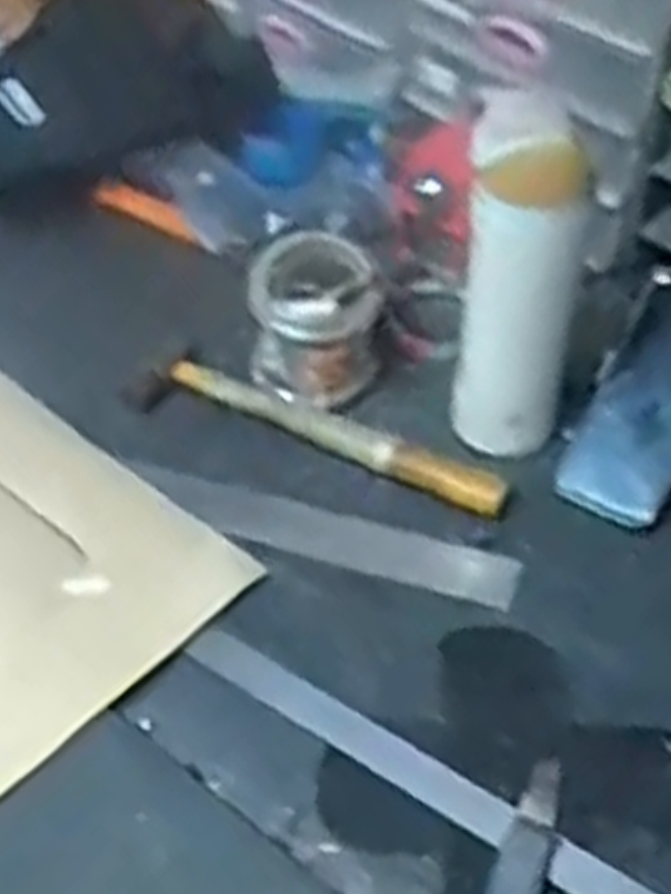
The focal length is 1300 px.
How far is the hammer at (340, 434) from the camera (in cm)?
96.5
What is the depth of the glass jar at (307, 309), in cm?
97.1
